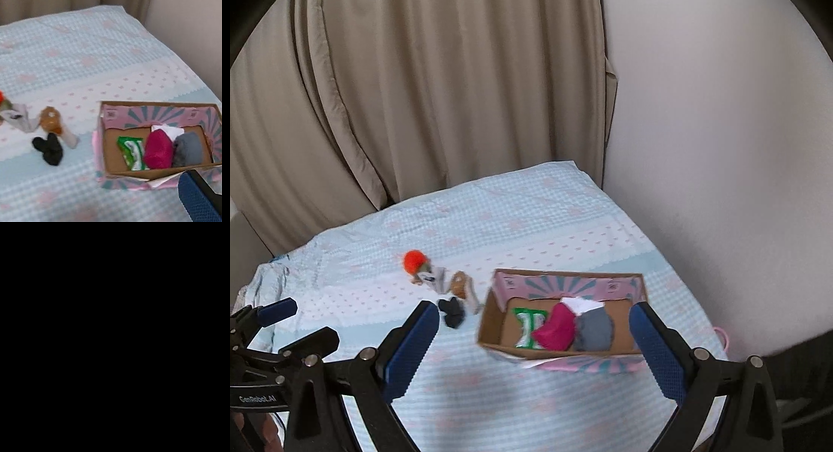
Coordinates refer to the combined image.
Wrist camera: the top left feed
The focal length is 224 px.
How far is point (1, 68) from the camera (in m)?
0.678
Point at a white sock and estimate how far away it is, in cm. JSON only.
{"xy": [18, 117], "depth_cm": 54.7}
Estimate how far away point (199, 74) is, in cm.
85.7
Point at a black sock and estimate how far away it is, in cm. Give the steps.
Pixel: (48, 149)
Endpoints: (41, 137), (61, 161)
Span in the image = √((61 − 41)² + (161 − 137)²) = 31 px
Actual span ≈ 7.2 cm
Distance = focal length × actual span ÷ span in the image = 224 × 7.2 ÷ 31 = 52.0 cm
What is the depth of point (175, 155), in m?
0.481
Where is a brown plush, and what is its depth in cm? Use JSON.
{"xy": [50, 119], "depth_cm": 53.4}
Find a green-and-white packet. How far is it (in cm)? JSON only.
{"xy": [132, 152], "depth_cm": 48.3}
